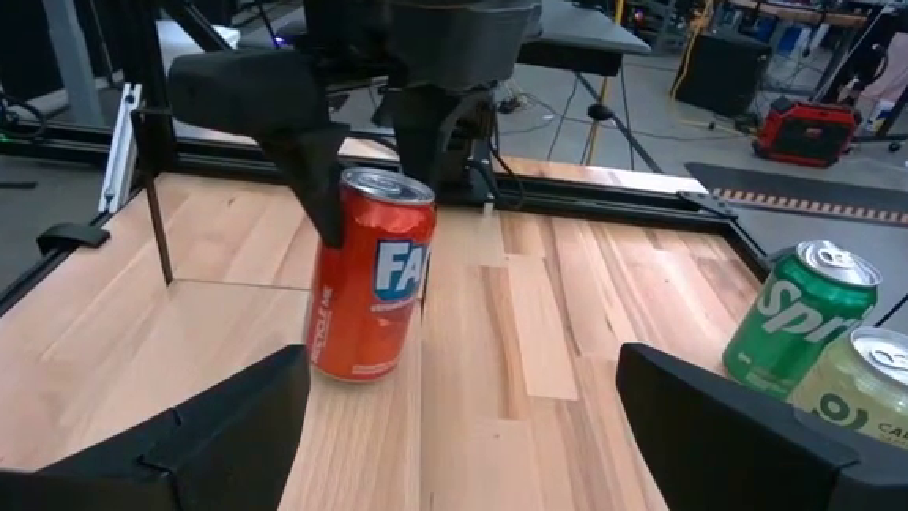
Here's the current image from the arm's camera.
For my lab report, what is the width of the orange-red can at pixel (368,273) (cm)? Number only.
6.0

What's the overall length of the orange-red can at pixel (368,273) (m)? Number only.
0.130

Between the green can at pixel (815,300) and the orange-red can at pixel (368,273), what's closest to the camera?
orange-red can

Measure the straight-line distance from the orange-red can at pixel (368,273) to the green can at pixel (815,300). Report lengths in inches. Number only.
12.6

